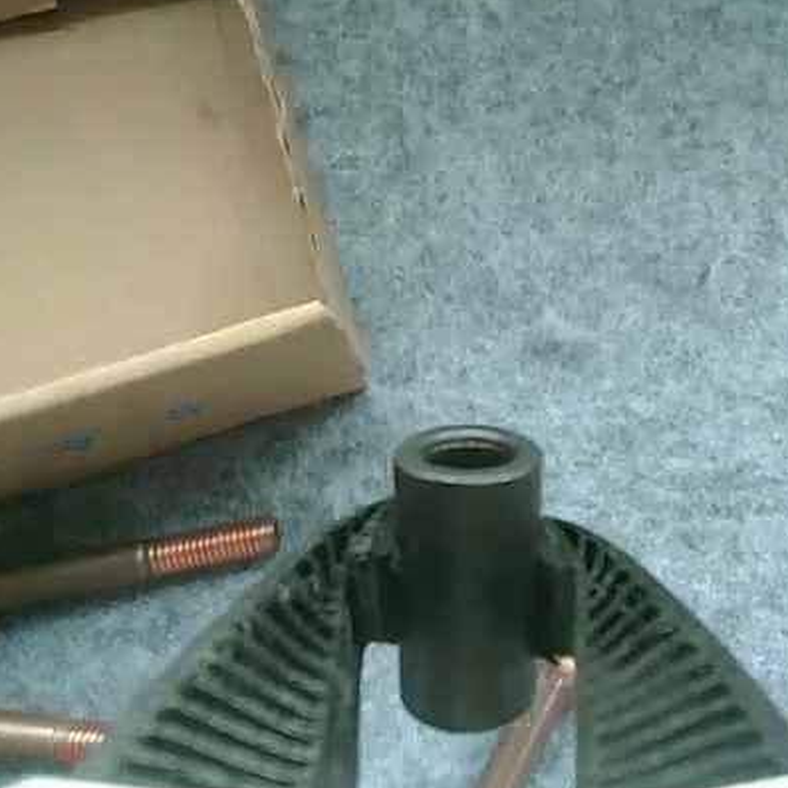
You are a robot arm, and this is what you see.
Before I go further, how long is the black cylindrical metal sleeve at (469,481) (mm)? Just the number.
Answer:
40
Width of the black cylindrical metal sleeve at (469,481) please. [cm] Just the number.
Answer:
1.7
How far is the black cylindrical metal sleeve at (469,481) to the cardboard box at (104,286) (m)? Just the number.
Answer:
0.158
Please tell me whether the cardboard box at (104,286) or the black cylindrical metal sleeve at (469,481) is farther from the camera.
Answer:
cardboard box
